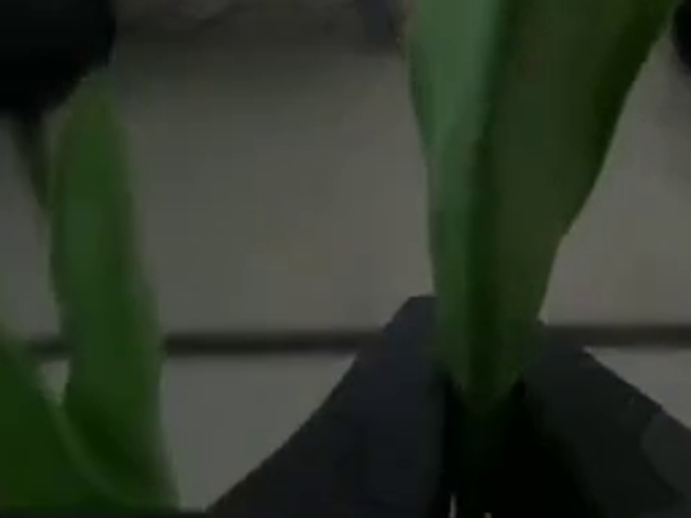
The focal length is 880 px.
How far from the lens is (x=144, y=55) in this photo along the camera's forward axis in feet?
8.57

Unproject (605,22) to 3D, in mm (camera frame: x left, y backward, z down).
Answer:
(-21, -69, -19)

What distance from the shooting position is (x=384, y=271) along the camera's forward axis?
5.944 feet

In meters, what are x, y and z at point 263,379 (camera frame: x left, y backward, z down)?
(0.145, -1.608, 0.212)

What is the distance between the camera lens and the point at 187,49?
8.638 ft

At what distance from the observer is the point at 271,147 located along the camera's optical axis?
219.8 centimetres

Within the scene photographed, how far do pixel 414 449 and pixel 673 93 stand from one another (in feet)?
8.05

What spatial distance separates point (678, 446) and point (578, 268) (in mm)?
1777

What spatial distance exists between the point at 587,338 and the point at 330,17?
153.8 cm

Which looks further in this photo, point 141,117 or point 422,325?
point 141,117

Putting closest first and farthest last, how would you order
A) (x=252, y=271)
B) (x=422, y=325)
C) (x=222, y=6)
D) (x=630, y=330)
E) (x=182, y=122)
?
(x=422, y=325) → (x=630, y=330) → (x=252, y=271) → (x=182, y=122) → (x=222, y=6)

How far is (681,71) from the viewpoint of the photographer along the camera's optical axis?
7.878ft

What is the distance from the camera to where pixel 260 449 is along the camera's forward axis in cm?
148.6

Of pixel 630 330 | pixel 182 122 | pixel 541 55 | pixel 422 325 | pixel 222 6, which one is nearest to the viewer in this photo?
pixel 541 55

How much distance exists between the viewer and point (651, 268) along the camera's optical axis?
5.815 ft

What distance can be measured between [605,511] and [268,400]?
1.53 meters

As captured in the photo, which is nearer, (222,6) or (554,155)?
(554,155)

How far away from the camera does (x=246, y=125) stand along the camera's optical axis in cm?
228.5

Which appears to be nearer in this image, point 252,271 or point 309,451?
point 309,451

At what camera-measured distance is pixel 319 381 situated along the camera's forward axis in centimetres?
159.4

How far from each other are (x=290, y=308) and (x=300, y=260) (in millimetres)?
150

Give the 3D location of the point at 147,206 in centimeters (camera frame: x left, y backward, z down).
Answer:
(45.1, -203.0, -12.3)

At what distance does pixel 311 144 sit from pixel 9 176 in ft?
2.41
